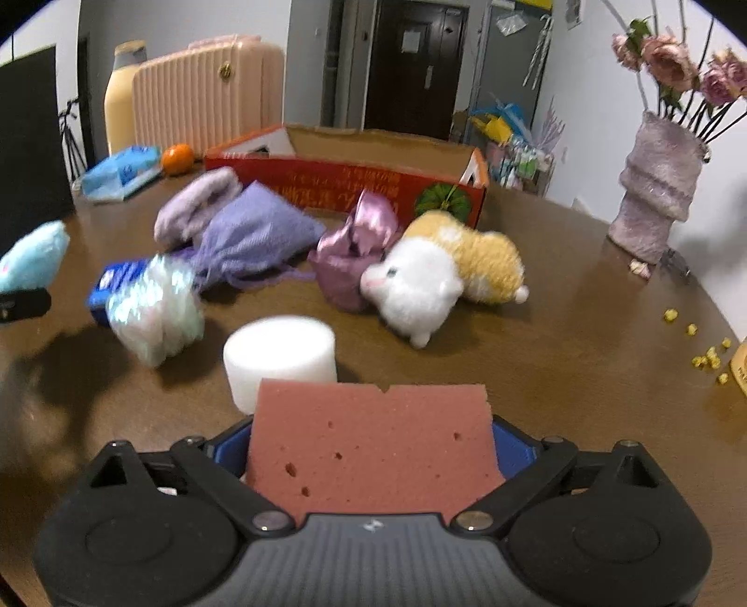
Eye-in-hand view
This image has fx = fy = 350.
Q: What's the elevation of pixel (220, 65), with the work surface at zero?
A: 19.1 centimeters
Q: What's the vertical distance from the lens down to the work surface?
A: 16.7 centimeters
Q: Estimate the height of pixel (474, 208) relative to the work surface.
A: 4.5 centimeters
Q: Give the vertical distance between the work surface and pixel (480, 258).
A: 4.6 centimeters
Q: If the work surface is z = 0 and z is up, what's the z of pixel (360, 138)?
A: 5.3 centimeters
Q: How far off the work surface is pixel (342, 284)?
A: 2.5 centimeters
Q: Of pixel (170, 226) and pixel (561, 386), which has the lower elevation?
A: Pixel (561, 386)
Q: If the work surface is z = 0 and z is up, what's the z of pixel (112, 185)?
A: 2.8 centimeters
